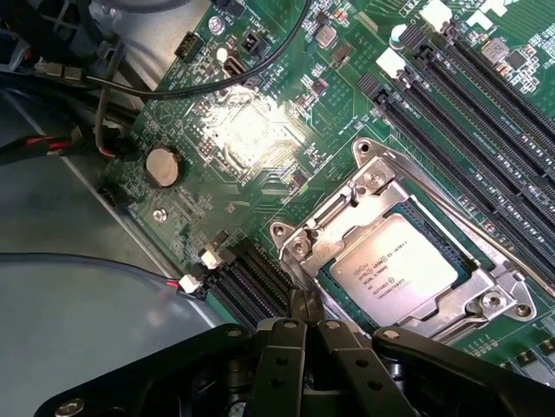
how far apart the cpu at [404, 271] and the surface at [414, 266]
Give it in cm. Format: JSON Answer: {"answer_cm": 0.5}
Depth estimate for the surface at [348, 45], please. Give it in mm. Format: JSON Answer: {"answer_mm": 141}
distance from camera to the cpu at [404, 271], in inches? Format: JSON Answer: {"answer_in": 5.7}
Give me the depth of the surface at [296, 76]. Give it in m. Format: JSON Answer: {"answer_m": 0.150}
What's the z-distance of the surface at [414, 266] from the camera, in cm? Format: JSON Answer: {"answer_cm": 14.4}
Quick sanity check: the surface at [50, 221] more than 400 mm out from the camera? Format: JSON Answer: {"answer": false}
